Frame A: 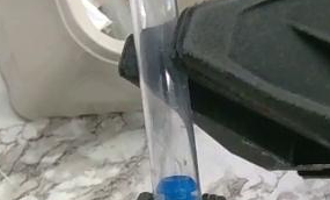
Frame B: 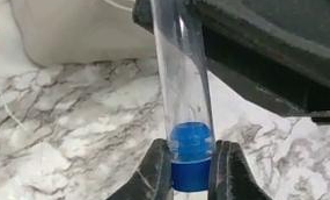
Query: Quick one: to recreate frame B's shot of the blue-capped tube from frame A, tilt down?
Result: Yes.
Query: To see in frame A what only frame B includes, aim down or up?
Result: Down.
